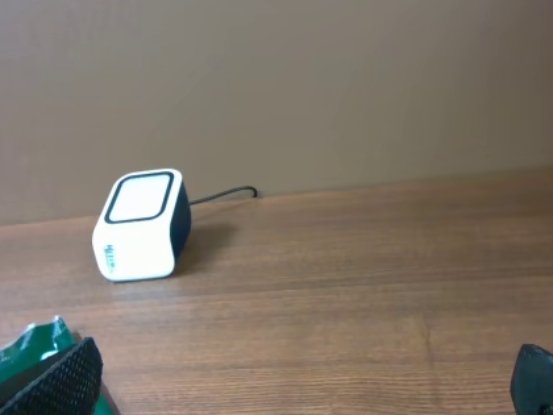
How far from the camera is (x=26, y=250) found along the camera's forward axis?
609 mm

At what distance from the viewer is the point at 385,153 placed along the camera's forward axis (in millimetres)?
593

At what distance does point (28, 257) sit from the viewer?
1.939 feet

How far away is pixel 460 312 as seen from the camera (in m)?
0.352

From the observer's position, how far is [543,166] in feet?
1.883

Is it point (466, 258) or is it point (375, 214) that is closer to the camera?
point (466, 258)

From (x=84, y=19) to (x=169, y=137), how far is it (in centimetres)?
17.8

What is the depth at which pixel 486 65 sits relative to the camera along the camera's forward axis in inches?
20.69

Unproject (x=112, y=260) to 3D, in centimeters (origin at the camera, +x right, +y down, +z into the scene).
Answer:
(-17.8, 5.8, 48.0)

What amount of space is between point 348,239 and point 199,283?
17.3cm

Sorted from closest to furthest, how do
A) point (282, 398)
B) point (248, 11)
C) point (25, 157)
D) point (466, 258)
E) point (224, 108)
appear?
point (282, 398) → point (466, 258) → point (248, 11) → point (224, 108) → point (25, 157)

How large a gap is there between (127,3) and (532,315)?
563 millimetres

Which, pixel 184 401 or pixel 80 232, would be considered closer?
pixel 184 401

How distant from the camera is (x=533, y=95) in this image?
0.534 meters

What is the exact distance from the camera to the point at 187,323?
0.406 m

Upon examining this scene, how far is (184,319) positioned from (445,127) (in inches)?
16.26

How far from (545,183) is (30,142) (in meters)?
0.717

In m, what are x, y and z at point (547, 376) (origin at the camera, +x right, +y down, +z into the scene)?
(0.052, 0.032, 0.078)

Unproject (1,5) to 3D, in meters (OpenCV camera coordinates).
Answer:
(-0.346, -0.255, 0.561)

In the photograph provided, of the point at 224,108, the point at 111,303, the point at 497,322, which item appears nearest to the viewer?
the point at 497,322

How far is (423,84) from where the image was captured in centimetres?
54.5

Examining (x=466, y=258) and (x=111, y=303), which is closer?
(x=466, y=258)

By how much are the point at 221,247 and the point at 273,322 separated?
16.3 centimetres
